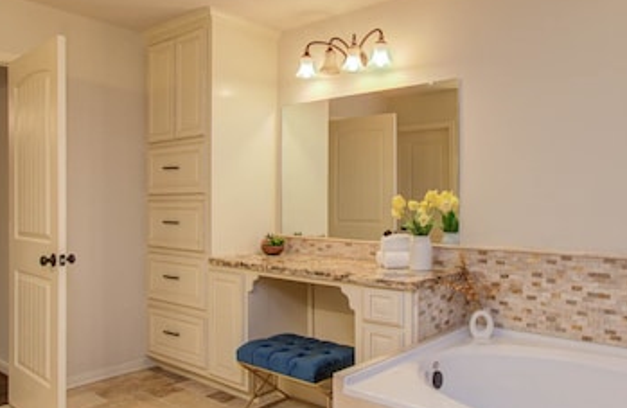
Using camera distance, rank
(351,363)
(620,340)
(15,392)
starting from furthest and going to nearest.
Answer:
(15,392) → (351,363) → (620,340)

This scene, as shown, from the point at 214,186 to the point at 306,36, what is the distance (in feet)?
3.82

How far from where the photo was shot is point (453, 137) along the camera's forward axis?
2.72 meters

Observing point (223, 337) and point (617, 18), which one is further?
point (223, 337)

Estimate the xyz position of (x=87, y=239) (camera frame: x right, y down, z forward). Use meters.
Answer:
(-1.48, 0.24, 3.61)

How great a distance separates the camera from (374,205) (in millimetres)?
3075

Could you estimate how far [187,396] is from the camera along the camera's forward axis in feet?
10.6

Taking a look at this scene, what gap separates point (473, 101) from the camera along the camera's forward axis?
264 centimetres

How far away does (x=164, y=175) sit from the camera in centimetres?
367

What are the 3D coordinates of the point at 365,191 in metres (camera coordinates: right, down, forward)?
(0.33, -0.08, 3.12)

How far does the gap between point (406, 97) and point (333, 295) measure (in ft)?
4.12

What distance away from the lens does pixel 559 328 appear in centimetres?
230

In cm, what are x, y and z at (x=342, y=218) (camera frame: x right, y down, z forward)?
(19, 9, 324)

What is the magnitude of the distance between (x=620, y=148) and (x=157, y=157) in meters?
2.91

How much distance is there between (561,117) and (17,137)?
2946 millimetres

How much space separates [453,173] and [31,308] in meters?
2.39

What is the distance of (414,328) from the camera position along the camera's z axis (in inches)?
91.1

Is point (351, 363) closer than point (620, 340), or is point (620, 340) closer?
point (620, 340)

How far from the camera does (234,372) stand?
315 centimetres

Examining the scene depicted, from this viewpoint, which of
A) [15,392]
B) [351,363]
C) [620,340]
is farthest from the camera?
[15,392]

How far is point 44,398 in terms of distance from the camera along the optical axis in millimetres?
2800

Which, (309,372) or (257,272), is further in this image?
(257,272)

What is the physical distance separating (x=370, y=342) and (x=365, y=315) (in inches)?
5.0
